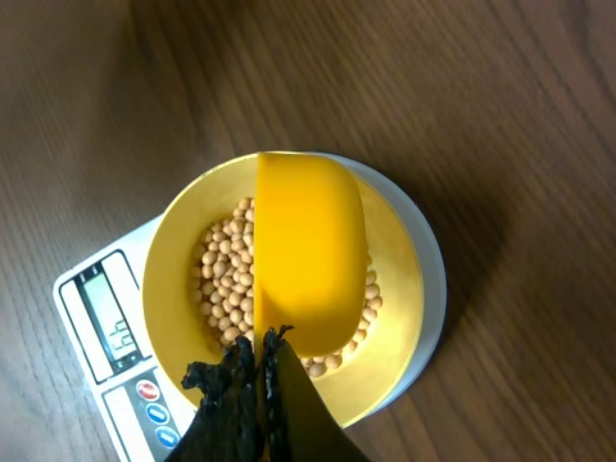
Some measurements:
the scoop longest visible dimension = 0.060 metres
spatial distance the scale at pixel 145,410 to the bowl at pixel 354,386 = 0.132 metres
